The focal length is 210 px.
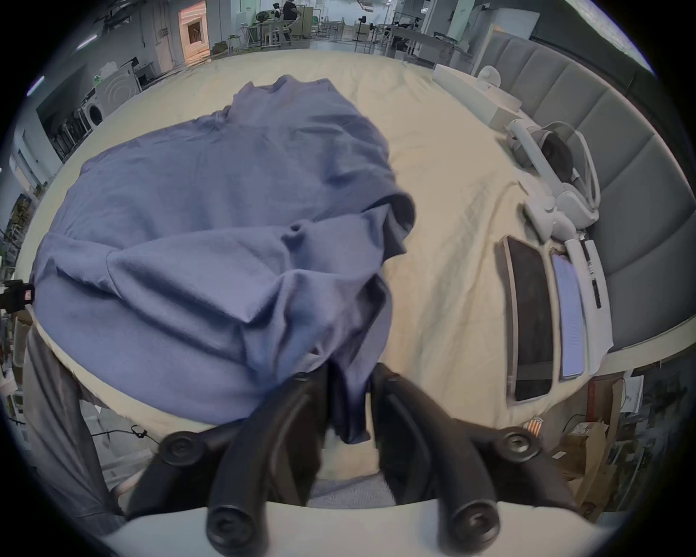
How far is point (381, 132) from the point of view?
0.698 ft

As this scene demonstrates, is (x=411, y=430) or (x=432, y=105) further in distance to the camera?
(x=432, y=105)

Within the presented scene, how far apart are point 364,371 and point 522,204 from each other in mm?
307

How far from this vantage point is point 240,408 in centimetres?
10.5

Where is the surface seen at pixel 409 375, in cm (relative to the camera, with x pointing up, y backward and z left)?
(-6.2, -12.0, -4.0)

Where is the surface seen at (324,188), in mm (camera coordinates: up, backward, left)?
(73, -155, 19)

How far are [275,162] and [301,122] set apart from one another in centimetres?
8.5

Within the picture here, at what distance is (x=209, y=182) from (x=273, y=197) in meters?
0.072

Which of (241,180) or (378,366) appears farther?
(241,180)

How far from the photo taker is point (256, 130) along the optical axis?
0.598 feet

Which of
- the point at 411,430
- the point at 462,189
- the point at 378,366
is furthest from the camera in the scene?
the point at 462,189

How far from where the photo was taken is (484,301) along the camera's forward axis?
0.481 ft

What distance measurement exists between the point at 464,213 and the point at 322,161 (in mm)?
146

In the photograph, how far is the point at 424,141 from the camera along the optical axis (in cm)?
22.0

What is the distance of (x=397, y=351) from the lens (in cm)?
12.5

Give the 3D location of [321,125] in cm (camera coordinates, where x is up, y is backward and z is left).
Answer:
(17.5, -19.3, 3.0)

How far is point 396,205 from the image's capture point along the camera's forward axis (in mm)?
141

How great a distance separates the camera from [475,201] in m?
0.189

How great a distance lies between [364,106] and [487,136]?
0.256 meters

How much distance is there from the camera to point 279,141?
0.582 ft

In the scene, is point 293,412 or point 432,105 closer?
point 293,412

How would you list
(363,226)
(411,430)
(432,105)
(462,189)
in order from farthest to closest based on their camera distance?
(432,105), (462,189), (363,226), (411,430)

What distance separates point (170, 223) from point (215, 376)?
13.0cm
